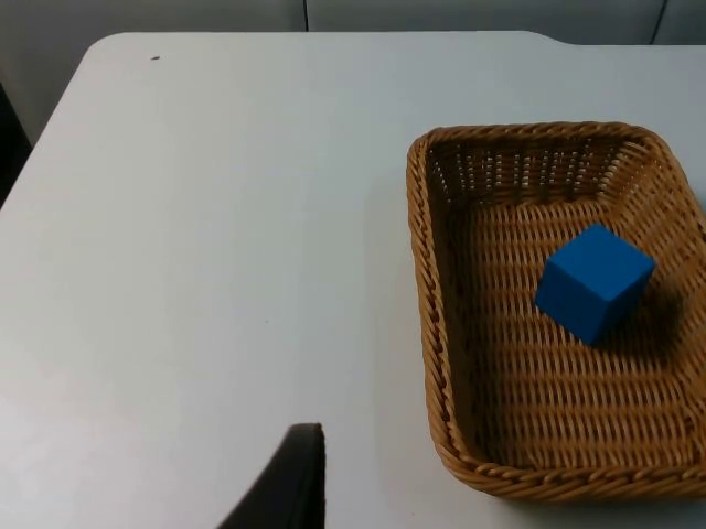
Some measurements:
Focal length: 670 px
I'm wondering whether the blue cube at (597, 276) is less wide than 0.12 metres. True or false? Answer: True
